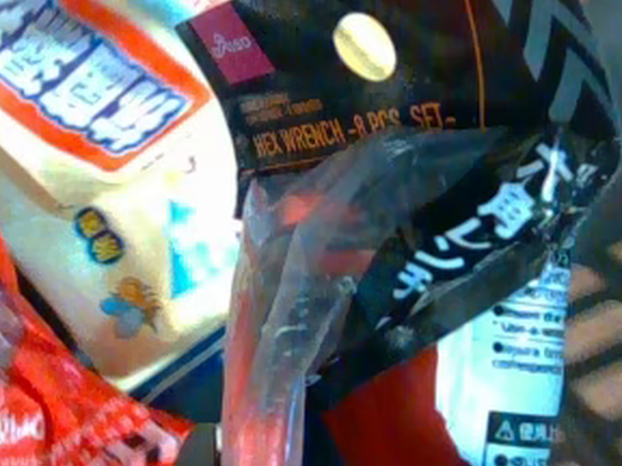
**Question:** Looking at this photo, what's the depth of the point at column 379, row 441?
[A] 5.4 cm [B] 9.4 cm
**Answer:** B

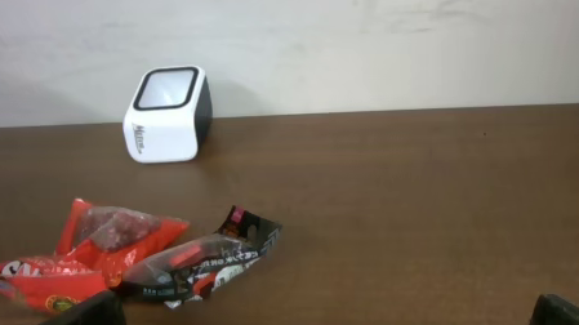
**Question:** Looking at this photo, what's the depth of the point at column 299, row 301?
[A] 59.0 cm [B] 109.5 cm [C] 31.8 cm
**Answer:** C

